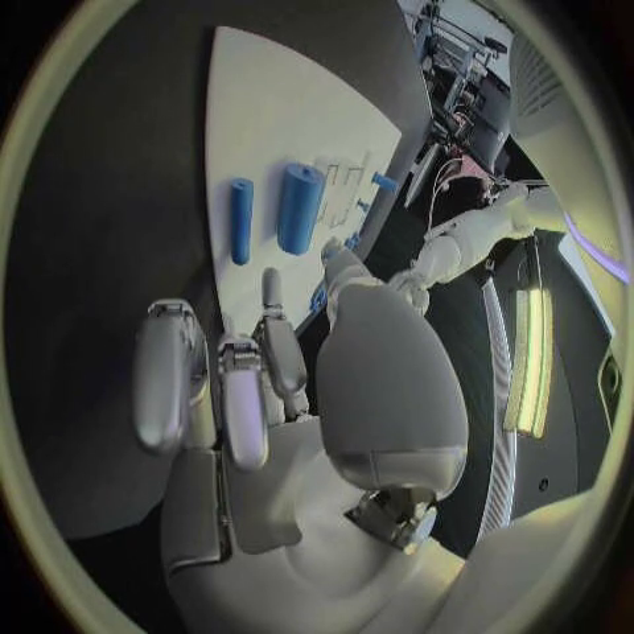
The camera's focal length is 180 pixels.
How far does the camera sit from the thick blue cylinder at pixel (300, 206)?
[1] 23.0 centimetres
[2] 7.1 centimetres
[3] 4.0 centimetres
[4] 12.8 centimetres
4
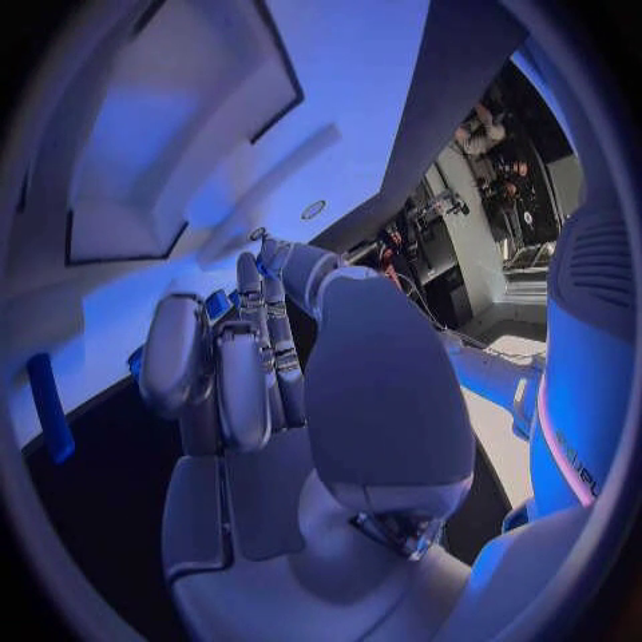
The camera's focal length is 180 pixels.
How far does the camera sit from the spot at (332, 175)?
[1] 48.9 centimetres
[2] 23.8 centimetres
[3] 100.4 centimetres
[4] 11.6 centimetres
4
